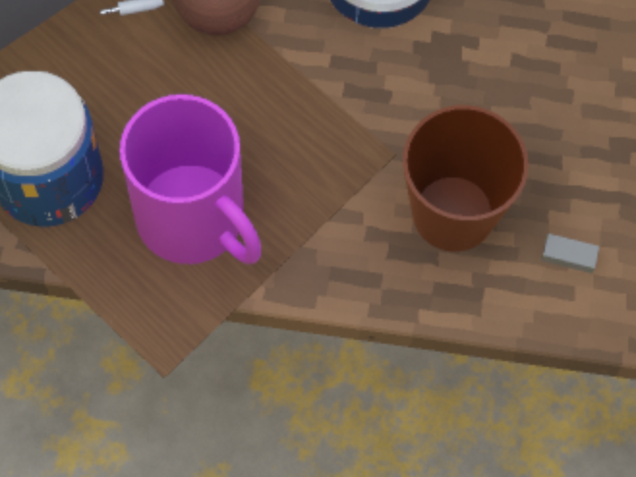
The camera sees point 615,178 at a depth of 1.217 m.
In the real scene, the mug at 186,165 and the block at 571,253 are separated by 0.286 m, point to point.
The estimated distance from point 615,369 to point 615,178 is 0.145 m.
Point 615,369 has a depth from the camera of 1.175 m.
The z-distance from the camera to the mug at 186,165 is 1.209 m.
Point 147,140 has a depth from the camera of 1.143 m.
